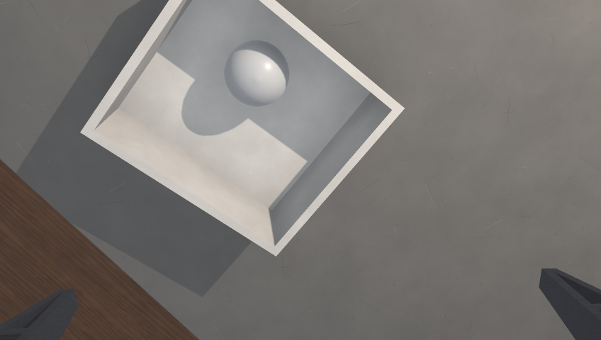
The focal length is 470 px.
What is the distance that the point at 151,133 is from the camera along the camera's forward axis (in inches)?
17.50

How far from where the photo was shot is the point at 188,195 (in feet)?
1.314

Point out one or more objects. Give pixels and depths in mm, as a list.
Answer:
- ball [256,73]: 385 mm
- bin [234,139]: 462 mm

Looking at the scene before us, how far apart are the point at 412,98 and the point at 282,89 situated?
0.140m

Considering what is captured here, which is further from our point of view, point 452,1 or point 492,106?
point 492,106

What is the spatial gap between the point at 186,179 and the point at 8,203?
40.66 inches

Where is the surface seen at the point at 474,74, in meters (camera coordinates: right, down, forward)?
(0.171, -0.094, 0.463)

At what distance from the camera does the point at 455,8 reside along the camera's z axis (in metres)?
0.439

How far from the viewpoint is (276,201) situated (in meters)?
0.491

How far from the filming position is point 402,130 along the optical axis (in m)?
0.478

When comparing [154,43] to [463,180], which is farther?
[463,180]

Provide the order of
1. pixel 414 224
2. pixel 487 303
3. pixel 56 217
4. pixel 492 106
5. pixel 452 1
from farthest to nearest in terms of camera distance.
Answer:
pixel 56 217
pixel 487 303
pixel 414 224
pixel 492 106
pixel 452 1

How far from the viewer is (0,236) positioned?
124.5 centimetres

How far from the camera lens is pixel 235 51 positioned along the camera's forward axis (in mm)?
395

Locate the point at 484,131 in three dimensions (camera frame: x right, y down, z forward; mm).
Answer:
(189, -40, 487)

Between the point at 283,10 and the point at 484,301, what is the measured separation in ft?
1.381

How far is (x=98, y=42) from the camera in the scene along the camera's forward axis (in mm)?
421

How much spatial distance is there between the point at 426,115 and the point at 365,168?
81mm
